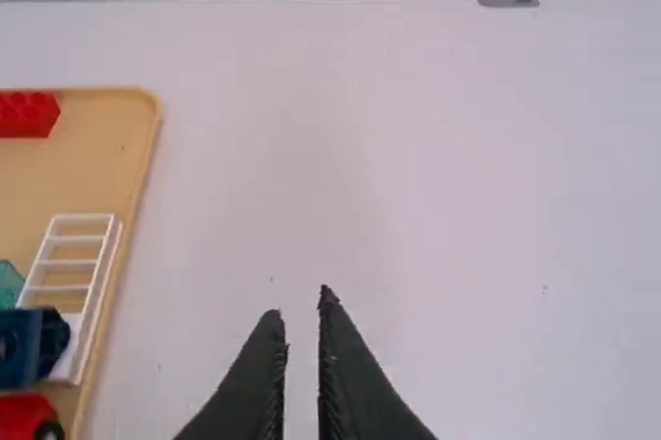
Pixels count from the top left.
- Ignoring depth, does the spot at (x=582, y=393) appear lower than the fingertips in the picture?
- Yes.
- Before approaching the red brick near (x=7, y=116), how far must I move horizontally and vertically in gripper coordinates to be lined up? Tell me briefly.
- Move 0.22 metres left and 0.04 metres down.
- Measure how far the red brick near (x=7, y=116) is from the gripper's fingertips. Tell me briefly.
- My estimate: 0.33 metres.
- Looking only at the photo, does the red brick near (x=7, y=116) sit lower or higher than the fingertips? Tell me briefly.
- In the photo, the red brick near (x=7, y=116) appears higher than the fingertips.
